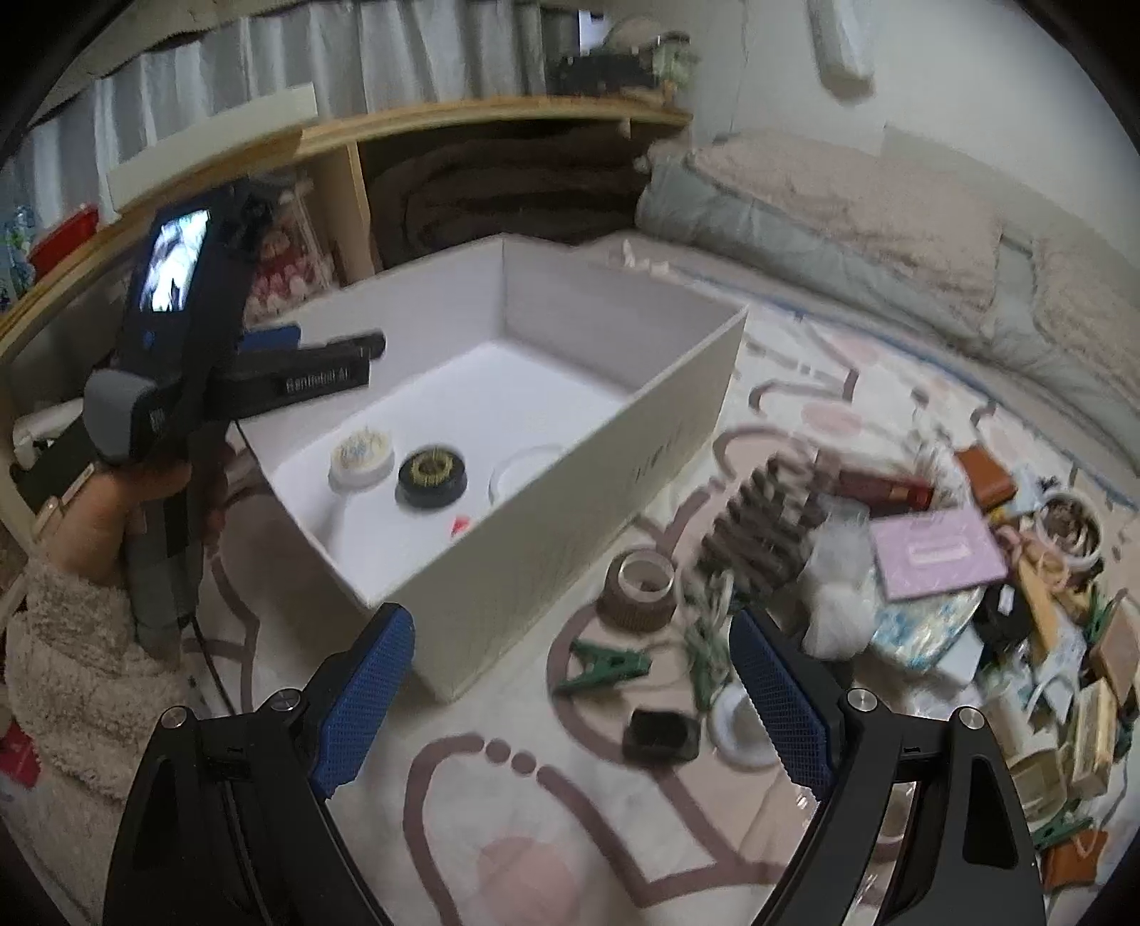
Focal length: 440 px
**Would a right-to-left scan of this photo reach the round white tape measure before the brown tape roll?**
no

**Is the round white tape measure closer to the image's left edge than to its right edge?**
yes

**If the round white tape measure and the pink card at <934, 553> were slid sideways until both sat on one line of sight from the camera, which would block the view of the other, the pink card at <934, 553> or the round white tape measure?**
the pink card

**A bar sliding in from the right side of the image would reach which one last, the brown tape roll or the pink card at <934, 553>?**
the brown tape roll

**Were the two exactly the same model, which would appear tinier in this gripper's view, the round white tape measure or the pink card at <934, 553>?**
the round white tape measure

